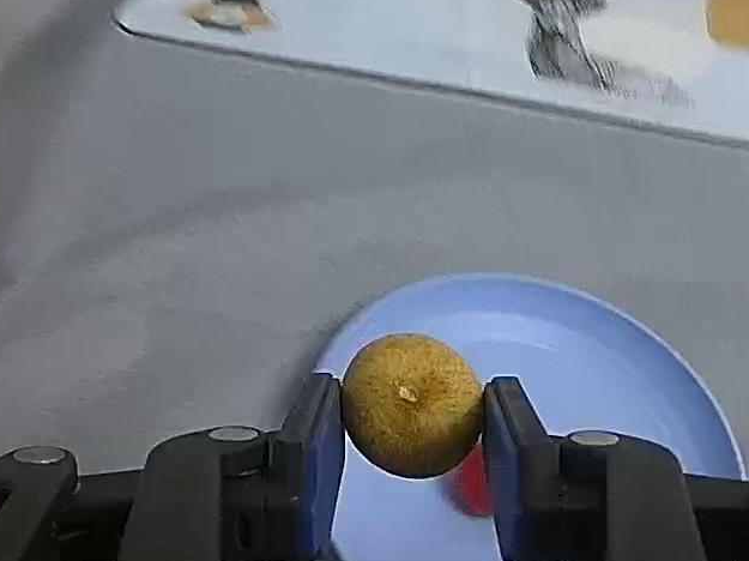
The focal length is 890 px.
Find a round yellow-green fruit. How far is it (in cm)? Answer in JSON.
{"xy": [414, 394], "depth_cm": 13.3}
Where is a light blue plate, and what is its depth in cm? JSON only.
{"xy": [593, 367], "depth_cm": 41.4}
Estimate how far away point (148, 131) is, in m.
0.472
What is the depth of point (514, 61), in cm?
60.5
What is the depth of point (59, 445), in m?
0.325
